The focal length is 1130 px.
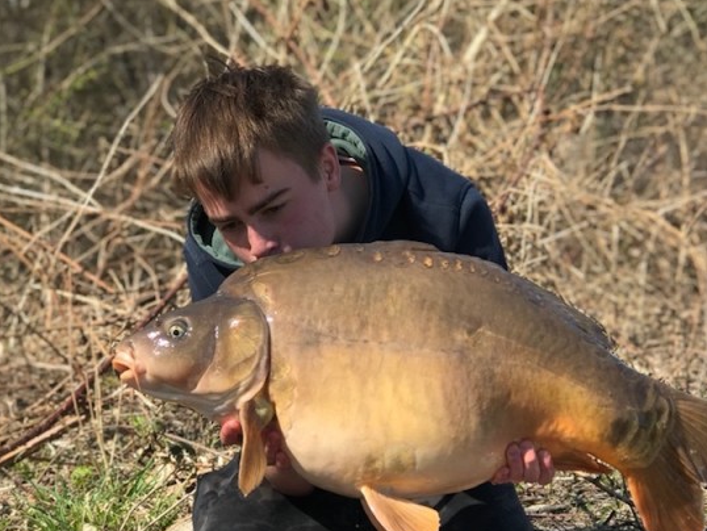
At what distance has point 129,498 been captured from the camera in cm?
262

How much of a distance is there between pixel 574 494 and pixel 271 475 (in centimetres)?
84

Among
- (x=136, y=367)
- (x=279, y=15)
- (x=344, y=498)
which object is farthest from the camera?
(x=279, y=15)

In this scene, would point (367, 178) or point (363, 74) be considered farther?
point (363, 74)

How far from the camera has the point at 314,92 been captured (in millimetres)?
2234

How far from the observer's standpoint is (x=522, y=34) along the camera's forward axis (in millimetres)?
4376

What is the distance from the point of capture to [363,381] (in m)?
1.62

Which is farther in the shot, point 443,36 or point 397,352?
point 443,36

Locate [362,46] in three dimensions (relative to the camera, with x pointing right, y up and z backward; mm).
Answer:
(36, 899, -4703)

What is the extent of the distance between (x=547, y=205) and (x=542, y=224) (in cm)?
7

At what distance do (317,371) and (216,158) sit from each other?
50cm

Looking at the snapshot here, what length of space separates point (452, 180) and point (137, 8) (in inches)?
155

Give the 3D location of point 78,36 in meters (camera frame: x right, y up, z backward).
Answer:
(-1.36, 1.13, -5.72)

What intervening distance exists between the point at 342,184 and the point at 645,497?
0.84 metres

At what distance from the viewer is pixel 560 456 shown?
71.1 inches

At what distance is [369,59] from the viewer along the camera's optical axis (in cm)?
397

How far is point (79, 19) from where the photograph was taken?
5.78m

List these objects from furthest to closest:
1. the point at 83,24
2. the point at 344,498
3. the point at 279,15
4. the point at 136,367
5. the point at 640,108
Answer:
the point at 83,24 > the point at 279,15 > the point at 640,108 > the point at 344,498 > the point at 136,367

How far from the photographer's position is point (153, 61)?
5.87 m

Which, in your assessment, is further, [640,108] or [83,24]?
[83,24]

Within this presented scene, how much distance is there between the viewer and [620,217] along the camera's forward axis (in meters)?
4.01

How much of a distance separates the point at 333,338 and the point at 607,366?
43 cm

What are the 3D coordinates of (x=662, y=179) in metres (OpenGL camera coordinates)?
(1.27, 0.35, -4.60)
